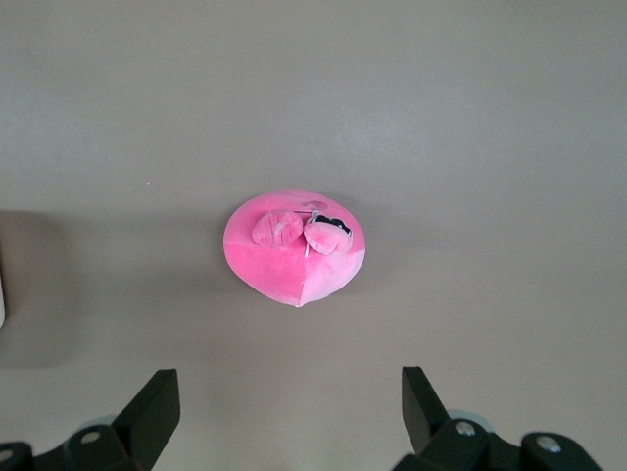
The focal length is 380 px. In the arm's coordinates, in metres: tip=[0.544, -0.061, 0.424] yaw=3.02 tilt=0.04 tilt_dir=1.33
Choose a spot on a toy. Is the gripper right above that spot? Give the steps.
Toy: at (295, 244)
Going straight down, the gripper lands at: (305, 253)
Gap right in the picture ≈ -0.010 m
Gap up in the picture ≈ 0.011 m
Picture right, in the arm's axes = (cos(yaw), sin(yaw)) = (cos(3.02), sin(3.02)) = (-0.993, 0.121)
Picture up, in the arm's axes = (-sin(yaw), cos(yaw)) = (-0.121, -0.993)
Move = gap right × picture right + gap up × picture up = -0.010 × (-0.993, 0.121) + 0.011 × (-0.121, -0.993) = (0.009, -0.012) m
Target = tip + move = (0.544, -0.061) + (0.009, -0.012) = (0.553, -0.073) m
Length of the move = √(0.009² + (-0.012)²) = 0.015 m
Lined up (within 0.02 m)? 0.015 < 0.02, so yes
